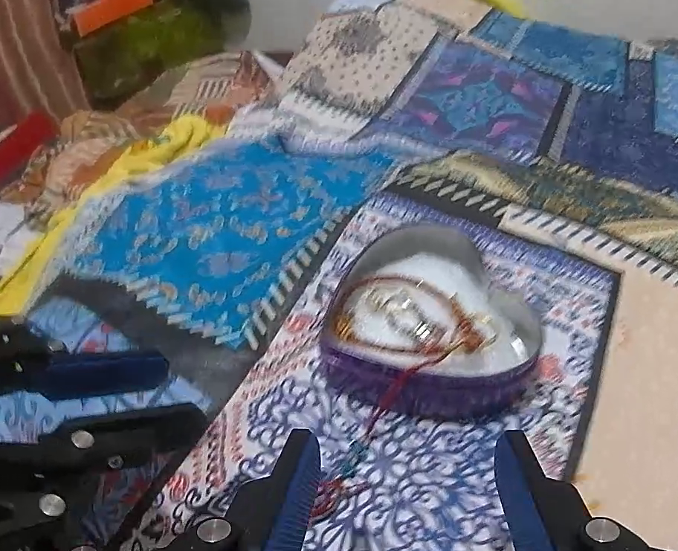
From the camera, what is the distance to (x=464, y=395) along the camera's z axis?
0.186 metres

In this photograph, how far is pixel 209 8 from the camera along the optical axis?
153.0 centimetres

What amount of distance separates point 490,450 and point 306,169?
0.290 m

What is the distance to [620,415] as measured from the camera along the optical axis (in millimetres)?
186

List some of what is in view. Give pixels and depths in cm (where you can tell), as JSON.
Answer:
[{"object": "red cord bracelet", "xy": [409, 314]}, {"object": "cloth", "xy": [404, 532], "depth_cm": 15.8}]

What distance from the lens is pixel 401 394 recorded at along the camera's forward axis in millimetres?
191

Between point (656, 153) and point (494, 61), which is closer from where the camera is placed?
point (656, 153)

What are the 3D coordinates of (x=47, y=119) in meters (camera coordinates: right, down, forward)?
(-0.856, -0.473, 1.092)

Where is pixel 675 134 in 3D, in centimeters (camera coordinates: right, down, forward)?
(43.4, -20.4, 47.2)

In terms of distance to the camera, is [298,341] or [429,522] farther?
[298,341]

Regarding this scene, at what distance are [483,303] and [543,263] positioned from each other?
6.7cm

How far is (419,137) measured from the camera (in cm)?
46.5

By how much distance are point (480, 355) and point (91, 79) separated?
1.919 metres

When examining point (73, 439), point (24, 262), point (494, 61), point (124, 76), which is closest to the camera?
point (73, 439)

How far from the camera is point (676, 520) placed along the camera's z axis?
14.1 cm

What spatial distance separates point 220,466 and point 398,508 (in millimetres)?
82

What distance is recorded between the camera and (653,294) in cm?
23.6

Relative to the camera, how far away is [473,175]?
32.6 cm
